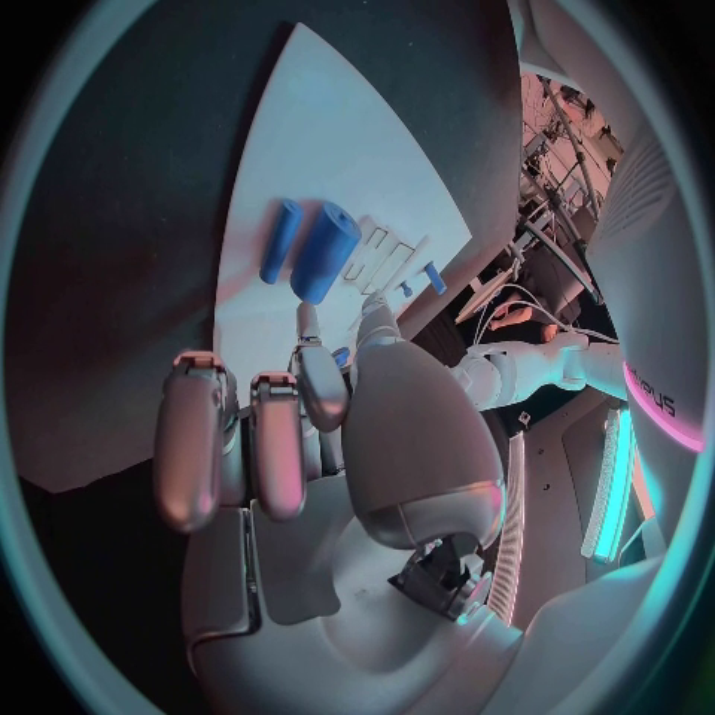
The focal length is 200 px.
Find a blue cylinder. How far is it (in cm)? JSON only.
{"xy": [334, 237], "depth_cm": 12.4}
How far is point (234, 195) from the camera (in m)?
0.09
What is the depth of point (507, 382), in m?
0.34
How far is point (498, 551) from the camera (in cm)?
134.1
